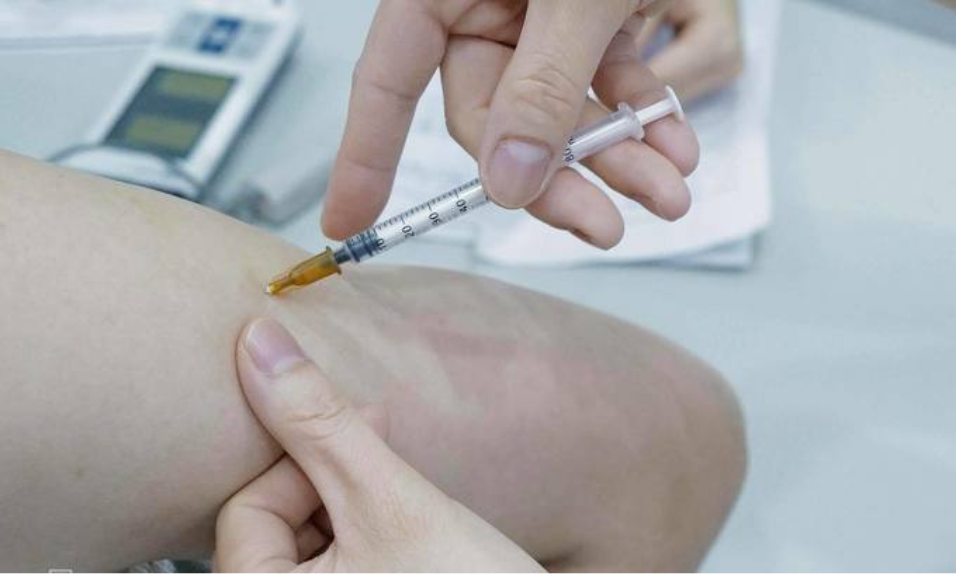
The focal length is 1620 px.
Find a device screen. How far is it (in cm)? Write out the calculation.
Position in the image: (170, 111)
Edge pixels: (114, 145), (229, 77)
Span in pixels = √((229 - 114)² + (145 - 77)²) = 134 px
Actual span ≈ 4.3 cm
Distance = focal length · actual span / span in pixels = 1620 · 4.3 / 134 = 52.0 cm
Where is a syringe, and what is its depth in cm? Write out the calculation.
Position in the image: (466, 198)
Edge pixels: (266, 291), (676, 100)
Span in pixels = √((676 - 266)² + (291 - 100)²) = 452 px
Actual span ≈ 9.7 cm
Distance = focal length · actual span / span in pixels = 1620 · 9.7 / 452 = 34.8 cm
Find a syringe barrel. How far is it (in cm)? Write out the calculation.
Position in the image: (415, 221)
Edge pixels: (346, 253), (484, 190)
Span in pixels = √((484 - 346)² + (253 - 190)²) = 152 px
Actual span ≈ 3.3 cm
Distance = focal length · actual span / span in pixels = 1620 · 3.3 / 152 = 35.2 cm
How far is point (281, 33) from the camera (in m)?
0.557
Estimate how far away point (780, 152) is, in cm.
51.3
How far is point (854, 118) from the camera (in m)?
0.518
